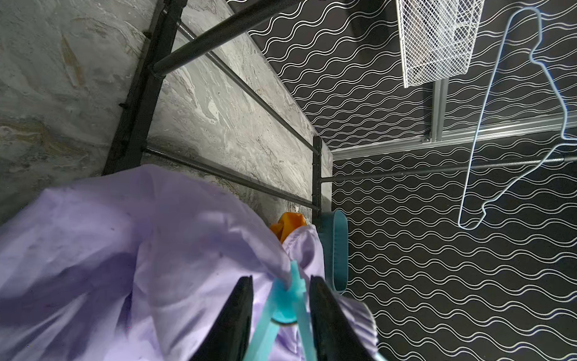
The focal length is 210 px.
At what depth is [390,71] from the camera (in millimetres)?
585

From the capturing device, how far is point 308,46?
534 millimetres

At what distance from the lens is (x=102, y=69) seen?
230mm

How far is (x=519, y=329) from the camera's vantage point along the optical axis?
0.555 m

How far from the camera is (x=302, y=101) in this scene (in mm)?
718

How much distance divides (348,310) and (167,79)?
1.140 ft

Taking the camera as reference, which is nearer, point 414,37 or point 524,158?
point 414,37

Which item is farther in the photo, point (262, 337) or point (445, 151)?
point (445, 151)

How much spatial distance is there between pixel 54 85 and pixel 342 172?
93.0cm

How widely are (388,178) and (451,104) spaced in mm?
314

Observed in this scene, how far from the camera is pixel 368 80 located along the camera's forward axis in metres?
0.620

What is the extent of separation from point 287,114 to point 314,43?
0.185 m

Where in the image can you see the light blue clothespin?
[284,312]

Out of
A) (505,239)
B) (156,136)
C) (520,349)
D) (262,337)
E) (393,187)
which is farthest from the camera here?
(393,187)

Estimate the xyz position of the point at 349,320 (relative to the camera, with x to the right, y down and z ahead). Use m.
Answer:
(0.037, 0.078, 0.129)

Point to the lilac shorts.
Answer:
[119,253]

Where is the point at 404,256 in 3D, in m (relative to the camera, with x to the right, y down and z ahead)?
(0.401, 0.243, 0.740)

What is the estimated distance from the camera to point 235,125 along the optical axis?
41.5cm

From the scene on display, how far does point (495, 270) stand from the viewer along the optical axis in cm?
61.3
